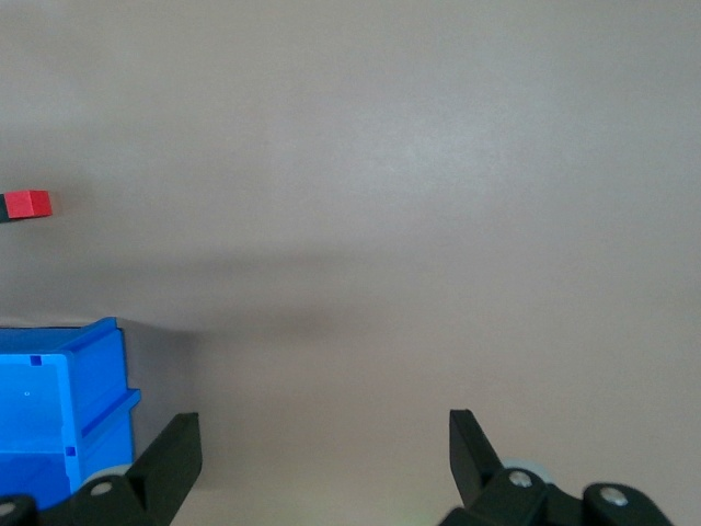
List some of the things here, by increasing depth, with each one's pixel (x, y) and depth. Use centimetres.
1. blue plastic bin: [67, 401], 50.0 cm
2. red and black block: [29, 203], 56.4 cm

